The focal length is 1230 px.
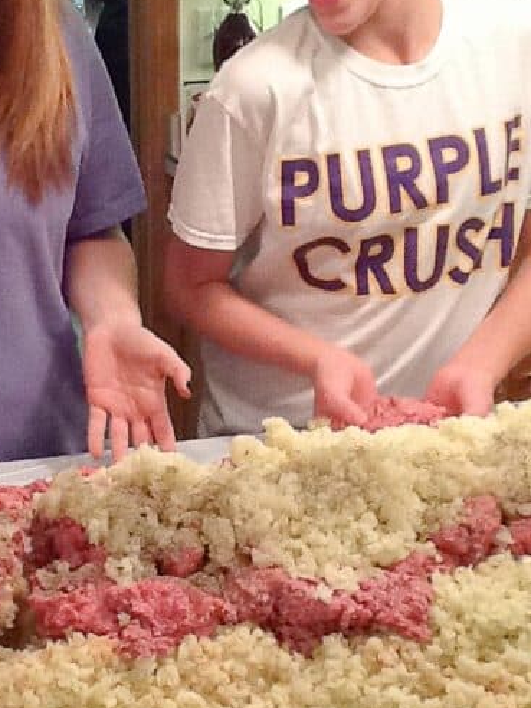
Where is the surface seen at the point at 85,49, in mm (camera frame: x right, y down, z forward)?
(-180, -305, 1235)

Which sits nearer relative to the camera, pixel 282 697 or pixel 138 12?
pixel 282 697

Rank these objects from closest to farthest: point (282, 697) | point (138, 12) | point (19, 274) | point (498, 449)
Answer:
point (282, 697)
point (498, 449)
point (19, 274)
point (138, 12)

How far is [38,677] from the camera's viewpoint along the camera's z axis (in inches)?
27.2

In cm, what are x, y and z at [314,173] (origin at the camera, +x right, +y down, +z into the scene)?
(5, -17, 118)

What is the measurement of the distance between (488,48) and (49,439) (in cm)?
59

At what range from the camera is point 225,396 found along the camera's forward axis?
131 centimetres

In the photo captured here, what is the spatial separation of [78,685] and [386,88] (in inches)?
28.6

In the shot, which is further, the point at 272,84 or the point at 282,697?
the point at 272,84

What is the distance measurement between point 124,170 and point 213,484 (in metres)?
0.53

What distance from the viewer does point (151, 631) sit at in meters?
0.73

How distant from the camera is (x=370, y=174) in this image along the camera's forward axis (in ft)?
3.92

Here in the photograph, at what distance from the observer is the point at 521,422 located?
3.05 feet

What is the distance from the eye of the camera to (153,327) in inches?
91.9

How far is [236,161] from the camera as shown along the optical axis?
1187 mm

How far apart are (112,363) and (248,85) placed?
30 cm

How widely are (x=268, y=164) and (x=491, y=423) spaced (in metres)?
0.38

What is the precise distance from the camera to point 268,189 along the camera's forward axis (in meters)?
1.19

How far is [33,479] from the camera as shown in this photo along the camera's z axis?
1.01 meters

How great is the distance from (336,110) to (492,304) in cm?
28

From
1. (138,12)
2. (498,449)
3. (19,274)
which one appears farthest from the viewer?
(138,12)

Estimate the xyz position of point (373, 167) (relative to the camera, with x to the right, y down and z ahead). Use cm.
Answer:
(10, -18, 120)
